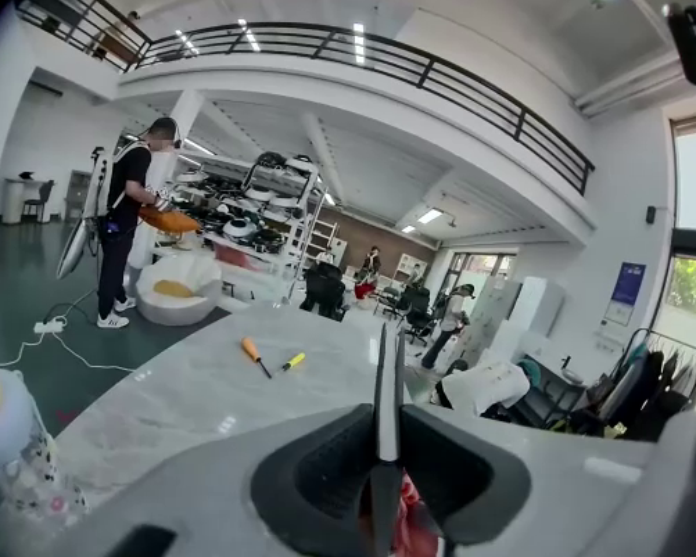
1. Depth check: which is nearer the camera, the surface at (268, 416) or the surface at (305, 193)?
the surface at (268, 416)
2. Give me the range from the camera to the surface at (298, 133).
3.20 m
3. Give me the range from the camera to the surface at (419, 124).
1.77 m
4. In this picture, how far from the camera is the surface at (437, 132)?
1.76 m
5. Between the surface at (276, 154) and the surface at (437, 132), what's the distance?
1.69 m
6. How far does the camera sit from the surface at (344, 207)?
5.65 m
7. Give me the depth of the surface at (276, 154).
2.16 m
